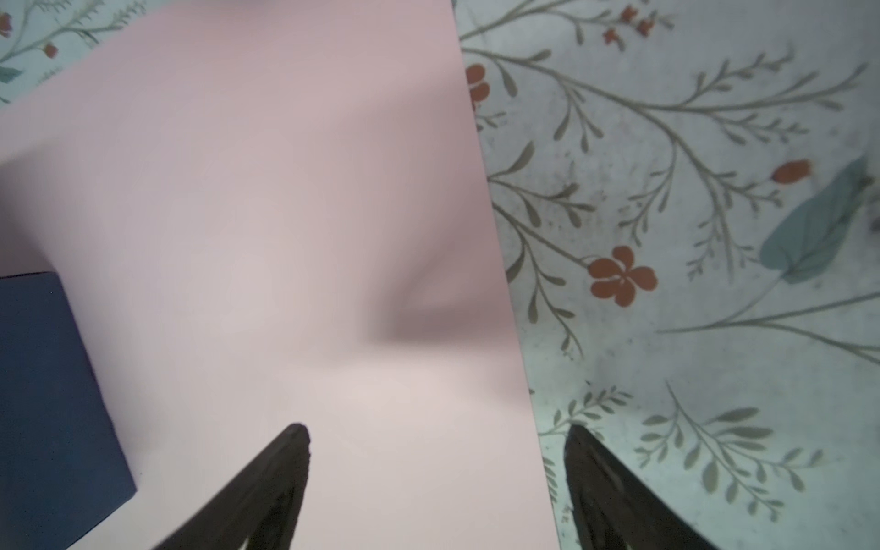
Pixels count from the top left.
Input: Report the horizontal and vertical correction that brings the gripper in line with the paper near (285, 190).
A) right by 2.4 in, down by 2.3 in B) left by 2.4 in, down by 2.3 in C) right by 2.4 in, up by 2.3 in D) left by 2.4 in, up by 2.3 in
Output: D
Input: What's the distance from my viewpoint to the paper?
A) 8.5 in B) 1.6 in C) 4.9 in D) 2.8 in
Output: C
